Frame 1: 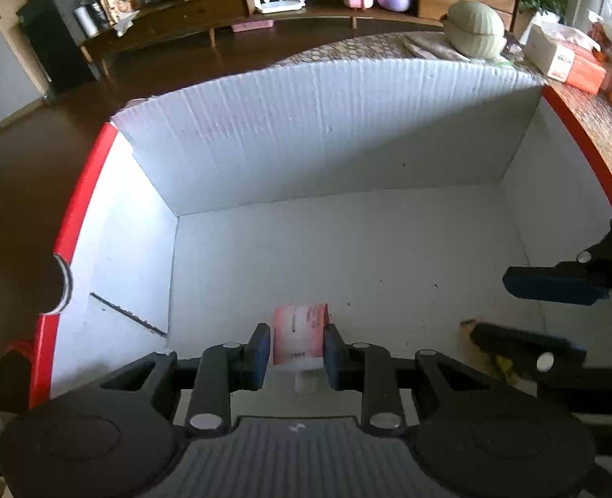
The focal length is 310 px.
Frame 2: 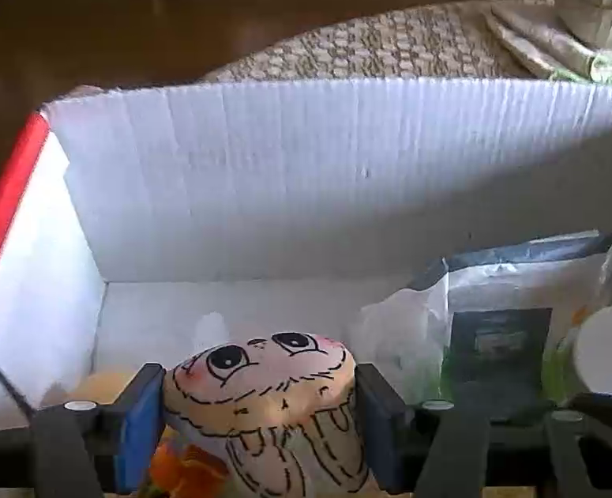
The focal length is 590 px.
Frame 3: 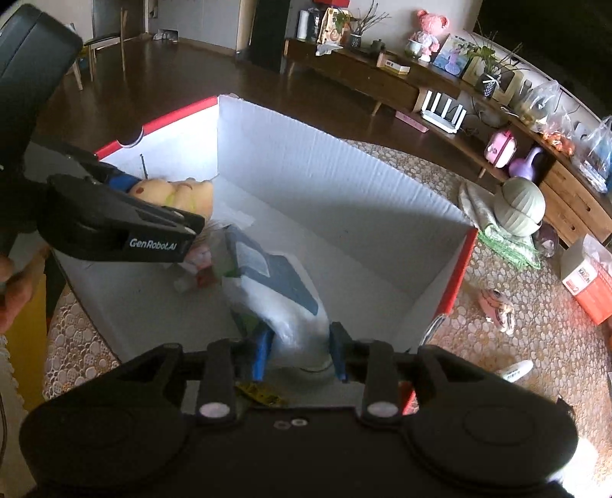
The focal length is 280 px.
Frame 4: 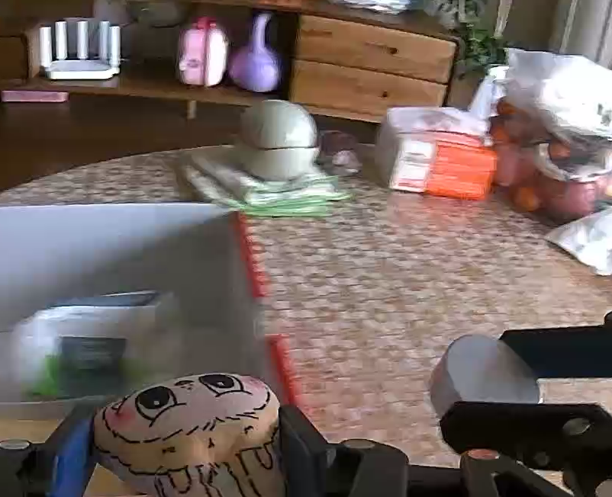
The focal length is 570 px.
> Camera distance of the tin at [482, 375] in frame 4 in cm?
18.2 cm or so.
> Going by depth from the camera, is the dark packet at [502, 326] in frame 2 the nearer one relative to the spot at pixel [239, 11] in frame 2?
Yes.
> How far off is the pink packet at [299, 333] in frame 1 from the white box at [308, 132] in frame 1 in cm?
Around 11.6 cm, point to point.
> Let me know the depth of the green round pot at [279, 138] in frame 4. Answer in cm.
The camera is 59.4 cm from the green round pot at [279, 138] in frame 4.
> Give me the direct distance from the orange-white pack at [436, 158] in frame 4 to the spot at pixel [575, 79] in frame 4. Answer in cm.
~20.7 cm
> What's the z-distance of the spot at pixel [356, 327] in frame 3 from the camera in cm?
Roughly 24.0 cm from the viewpoint.
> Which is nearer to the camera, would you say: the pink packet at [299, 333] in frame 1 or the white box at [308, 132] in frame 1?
The pink packet is closer to the camera.
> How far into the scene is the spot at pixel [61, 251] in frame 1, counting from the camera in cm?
10.5 cm, roughly.
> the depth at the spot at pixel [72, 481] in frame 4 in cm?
Looks like 10.5 cm.
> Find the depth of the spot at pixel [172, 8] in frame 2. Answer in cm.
Approximately 158.4 cm.
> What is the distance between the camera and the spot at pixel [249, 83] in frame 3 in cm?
181.9 cm.
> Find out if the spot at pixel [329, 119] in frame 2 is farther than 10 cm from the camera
Yes.
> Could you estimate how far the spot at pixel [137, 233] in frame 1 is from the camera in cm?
Close to 17.4 cm.
